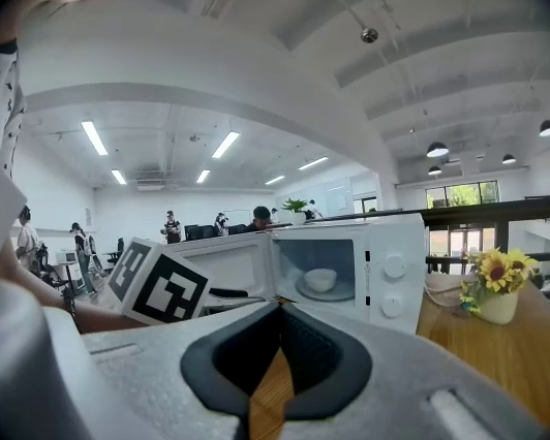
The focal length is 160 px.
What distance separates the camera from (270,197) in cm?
573.1

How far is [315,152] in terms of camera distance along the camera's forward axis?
460.8 centimetres

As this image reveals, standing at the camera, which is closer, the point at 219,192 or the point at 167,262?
the point at 167,262

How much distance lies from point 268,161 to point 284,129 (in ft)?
11.306

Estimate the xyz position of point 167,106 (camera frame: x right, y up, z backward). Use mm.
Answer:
(-1973, 2086, -2245)

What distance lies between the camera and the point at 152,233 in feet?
14.561

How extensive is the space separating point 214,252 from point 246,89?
1601 millimetres

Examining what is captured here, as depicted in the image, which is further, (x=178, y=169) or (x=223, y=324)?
(x=178, y=169)

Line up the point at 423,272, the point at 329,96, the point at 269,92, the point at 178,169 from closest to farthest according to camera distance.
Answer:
the point at 423,272
the point at 269,92
the point at 329,96
the point at 178,169

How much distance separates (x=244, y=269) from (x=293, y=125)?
5.878ft

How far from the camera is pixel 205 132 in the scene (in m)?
3.307

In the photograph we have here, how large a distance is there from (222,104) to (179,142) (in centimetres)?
298.2

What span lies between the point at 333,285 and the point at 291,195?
5.326 metres

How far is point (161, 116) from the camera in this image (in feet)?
7.891

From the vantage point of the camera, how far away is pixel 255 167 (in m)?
5.373

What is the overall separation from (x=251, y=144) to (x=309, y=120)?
263.0 cm

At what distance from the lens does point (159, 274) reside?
109mm

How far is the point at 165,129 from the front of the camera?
2.804 meters

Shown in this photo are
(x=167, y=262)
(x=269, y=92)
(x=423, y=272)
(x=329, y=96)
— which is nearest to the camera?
(x=167, y=262)

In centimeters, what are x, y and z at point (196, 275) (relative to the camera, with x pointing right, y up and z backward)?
(-7.4, -5.1, -13.4)

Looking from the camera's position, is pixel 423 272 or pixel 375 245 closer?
pixel 423 272

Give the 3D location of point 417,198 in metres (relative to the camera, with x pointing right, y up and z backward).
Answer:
(4.611, 0.755, -3.993)

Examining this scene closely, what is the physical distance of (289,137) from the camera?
3938mm
